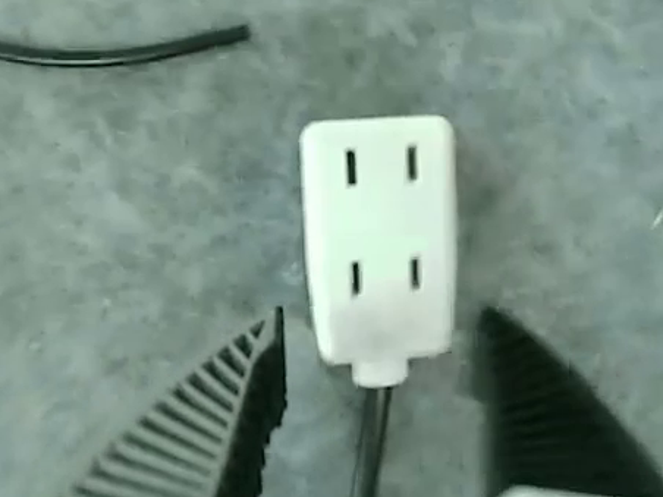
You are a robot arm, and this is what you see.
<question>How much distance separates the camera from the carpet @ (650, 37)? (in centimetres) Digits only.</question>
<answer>15.9</answer>
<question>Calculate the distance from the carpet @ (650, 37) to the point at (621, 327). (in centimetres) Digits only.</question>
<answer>7.2</answer>
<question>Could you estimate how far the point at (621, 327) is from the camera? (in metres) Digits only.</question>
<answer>0.161</answer>
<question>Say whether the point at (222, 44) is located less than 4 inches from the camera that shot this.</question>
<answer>nope</answer>
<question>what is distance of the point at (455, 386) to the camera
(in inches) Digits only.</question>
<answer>6.2</answer>
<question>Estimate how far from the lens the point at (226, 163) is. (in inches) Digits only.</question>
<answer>5.9</answer>
